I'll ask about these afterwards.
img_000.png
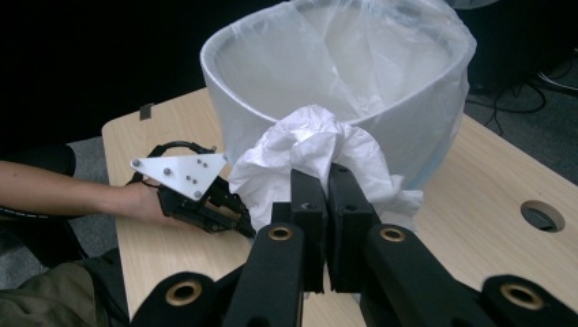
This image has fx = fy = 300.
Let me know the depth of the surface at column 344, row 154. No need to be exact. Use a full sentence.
The distance between the lens and the surface at column 344, row 154 is 12 cm.
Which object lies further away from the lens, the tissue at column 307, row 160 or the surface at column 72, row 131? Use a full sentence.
Depth comparison of the tissue at column 307, row 160 and the surface at column 72, row 131: the farther is the surface at column 72, row 131.
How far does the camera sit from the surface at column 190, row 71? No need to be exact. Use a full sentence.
From where the picture was taken, the surface at column 190, row 71 is about 129 cm away.
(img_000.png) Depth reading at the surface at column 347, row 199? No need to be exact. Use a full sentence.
The surface at column 347, row 199 appears at a camera distance of 8 cm.
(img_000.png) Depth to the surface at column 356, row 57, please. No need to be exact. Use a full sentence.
The distance from the camera to the surface at column 356, row 57 is 35 cm.
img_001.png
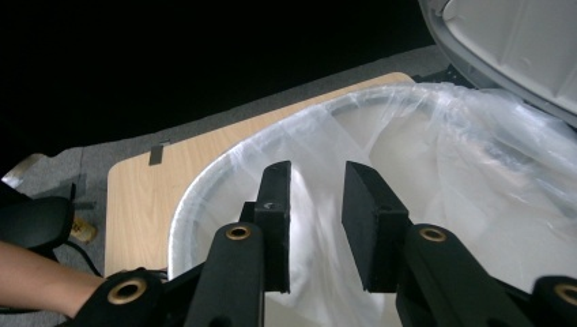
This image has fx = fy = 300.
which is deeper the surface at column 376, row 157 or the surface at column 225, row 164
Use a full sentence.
Of the surface at column 376, row 157 and the surface at column 225, row 164, the one with the larger depth is the surface at column 376, row 157.
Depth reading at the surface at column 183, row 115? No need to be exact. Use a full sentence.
The surface at column 183, row 115 sits 131 cm from the camera.
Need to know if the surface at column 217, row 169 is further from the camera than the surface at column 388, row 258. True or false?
True
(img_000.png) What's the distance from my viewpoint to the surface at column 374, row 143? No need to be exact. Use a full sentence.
The camera is separated from the surface at column 374, row 143 by 12 cm.
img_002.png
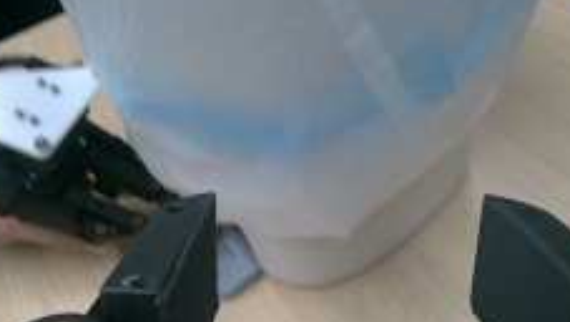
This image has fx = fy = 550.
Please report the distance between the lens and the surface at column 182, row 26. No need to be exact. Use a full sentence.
Along the camera's viewing axis, the surface at column 182, row 26 is 18 cm out.
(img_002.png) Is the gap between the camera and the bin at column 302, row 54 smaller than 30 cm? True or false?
True
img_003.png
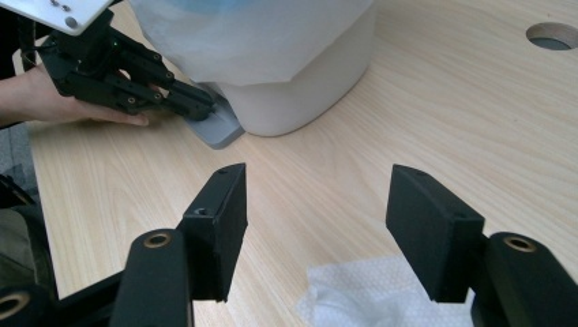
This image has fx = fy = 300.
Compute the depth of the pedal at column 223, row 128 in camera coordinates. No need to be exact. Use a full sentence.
The camera sees the pedal at column 223, row 128 at a depth of 29 cm.
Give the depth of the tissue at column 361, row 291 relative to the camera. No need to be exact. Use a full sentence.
The distance from the camera to the tissue at column 361, row 291 is 20 cm.
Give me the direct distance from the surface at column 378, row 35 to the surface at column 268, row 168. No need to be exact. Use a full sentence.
The distance separating the surface at column 378, row 35 and the surface at column 268, row 168 is roughly 22 cm.
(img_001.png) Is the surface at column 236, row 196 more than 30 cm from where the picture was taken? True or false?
False
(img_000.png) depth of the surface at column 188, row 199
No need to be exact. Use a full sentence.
Seen from the camera, the surface at column 188, row 199 lies at a depth of 33 cm.
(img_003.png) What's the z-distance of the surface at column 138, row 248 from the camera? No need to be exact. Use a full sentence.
The camera sees the surface at column 138, row 248 at a depth of 6 cm.
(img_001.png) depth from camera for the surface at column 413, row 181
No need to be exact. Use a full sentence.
The range from the camera to the surface at column 413, row 181 is 24 cm.
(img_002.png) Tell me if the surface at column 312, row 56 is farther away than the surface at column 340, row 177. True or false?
False
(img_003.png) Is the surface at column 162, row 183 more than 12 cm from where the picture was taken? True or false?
True
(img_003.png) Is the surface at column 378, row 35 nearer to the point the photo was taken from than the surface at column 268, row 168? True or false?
False
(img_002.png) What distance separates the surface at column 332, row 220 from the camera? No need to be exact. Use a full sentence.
From the lens, the surface at column 332, row 220 is about 25 cm away.
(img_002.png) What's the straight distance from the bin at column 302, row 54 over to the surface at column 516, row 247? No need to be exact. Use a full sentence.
The vector from the bin at column 302, row 54 to the surface at column 516, row 247 has a length of 11 cm.
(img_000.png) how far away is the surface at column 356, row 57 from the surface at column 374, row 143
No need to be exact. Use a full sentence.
Measured point to point, the surface at column 374, row 143 and the surface at column 356, row 57 are 26 cm apart.
